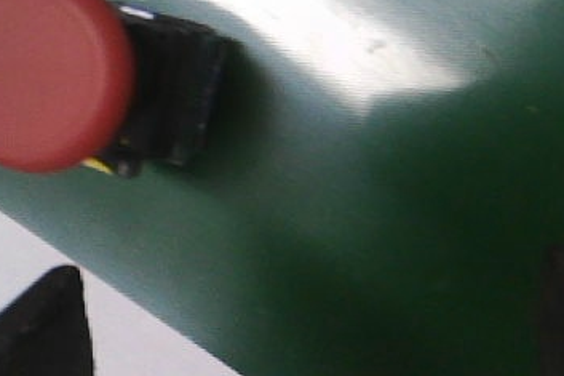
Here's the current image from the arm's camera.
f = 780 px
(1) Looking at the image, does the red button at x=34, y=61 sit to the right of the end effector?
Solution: no
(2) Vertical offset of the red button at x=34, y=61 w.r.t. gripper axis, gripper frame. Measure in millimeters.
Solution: up by 27
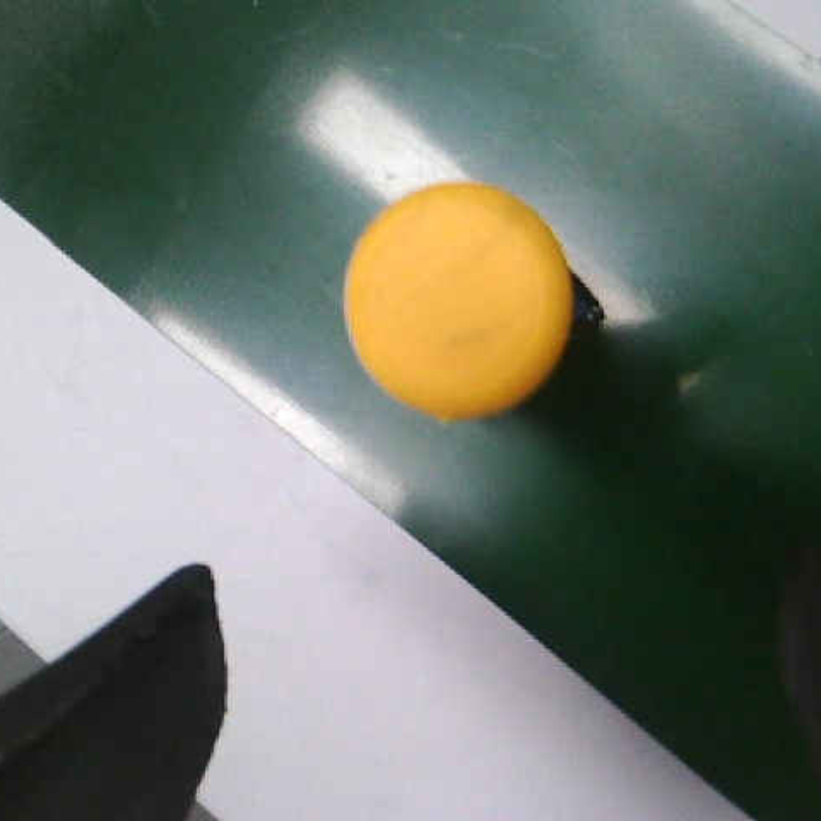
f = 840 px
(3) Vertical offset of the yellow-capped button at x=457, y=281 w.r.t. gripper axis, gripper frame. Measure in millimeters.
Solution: up by 45
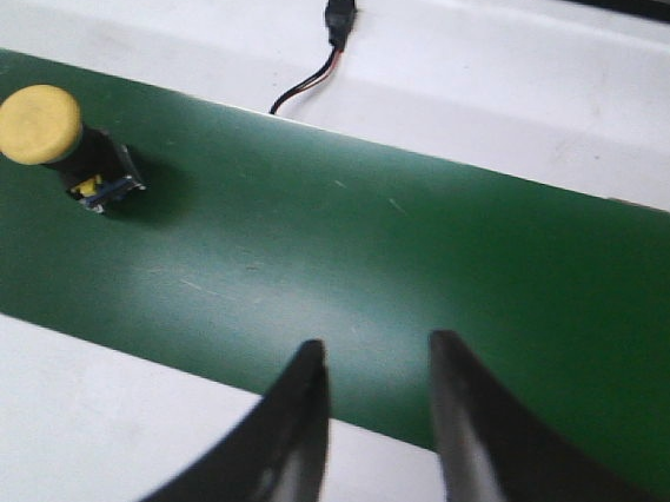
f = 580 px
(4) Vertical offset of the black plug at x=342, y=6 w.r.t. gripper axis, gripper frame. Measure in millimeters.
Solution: up by 70
